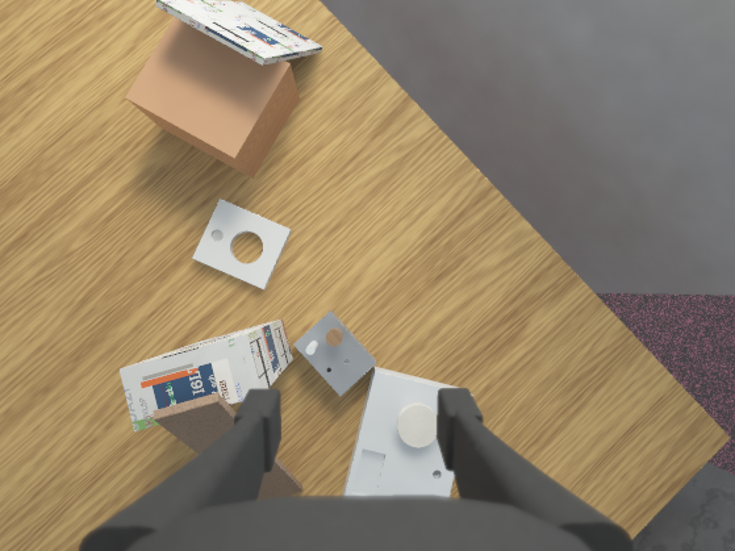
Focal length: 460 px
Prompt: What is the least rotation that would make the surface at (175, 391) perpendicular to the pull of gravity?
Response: 0 deg.

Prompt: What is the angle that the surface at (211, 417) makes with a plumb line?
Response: 37 deg.

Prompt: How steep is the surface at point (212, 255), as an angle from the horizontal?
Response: 0 deg.

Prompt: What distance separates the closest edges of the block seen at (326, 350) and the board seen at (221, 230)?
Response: 3 inches.

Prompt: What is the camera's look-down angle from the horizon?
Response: 87 deg.

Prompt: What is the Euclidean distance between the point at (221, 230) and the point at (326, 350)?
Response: 7 inches.

